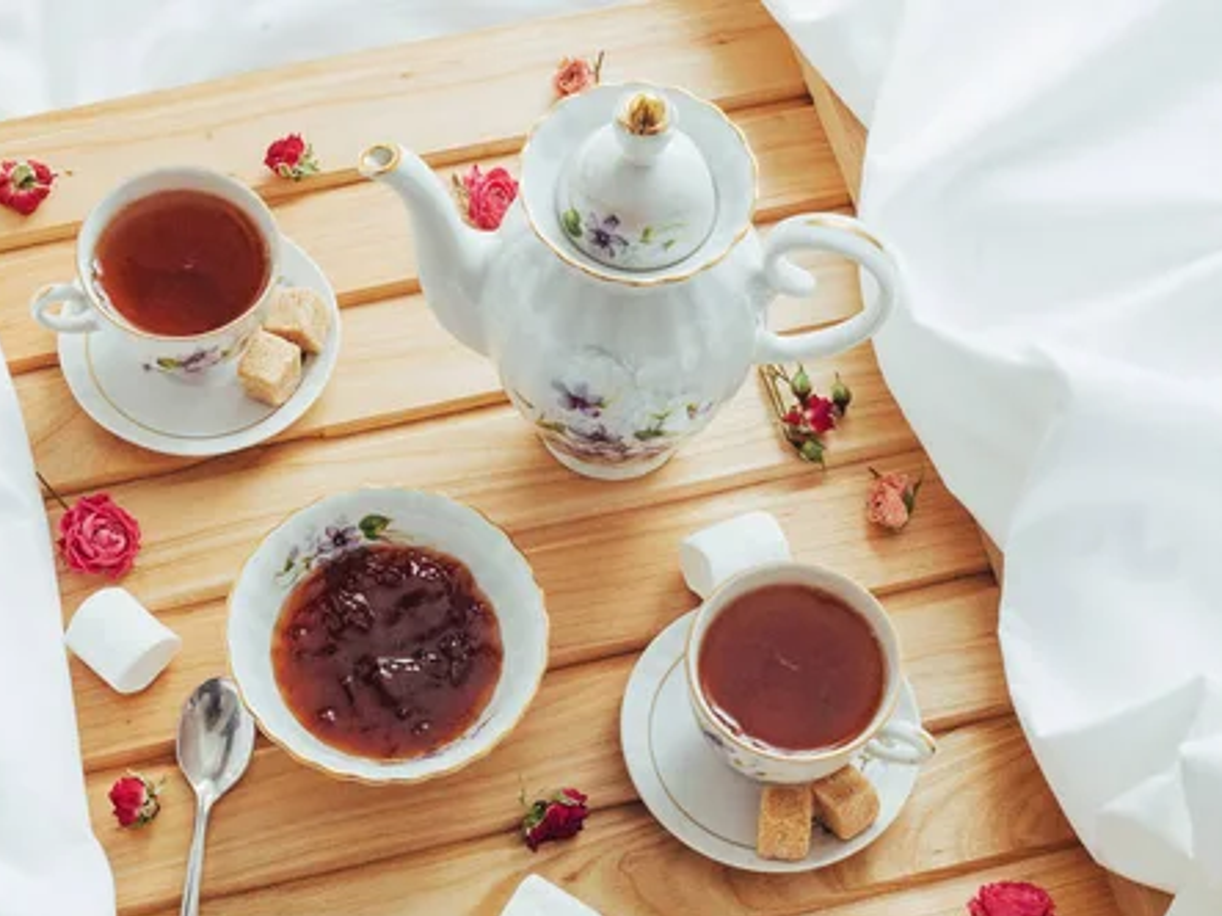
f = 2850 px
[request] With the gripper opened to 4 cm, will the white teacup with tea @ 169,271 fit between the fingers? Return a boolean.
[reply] false
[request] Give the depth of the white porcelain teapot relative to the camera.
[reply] about 106.5 cm
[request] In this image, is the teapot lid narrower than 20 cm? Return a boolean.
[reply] true
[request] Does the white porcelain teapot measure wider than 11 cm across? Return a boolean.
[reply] true
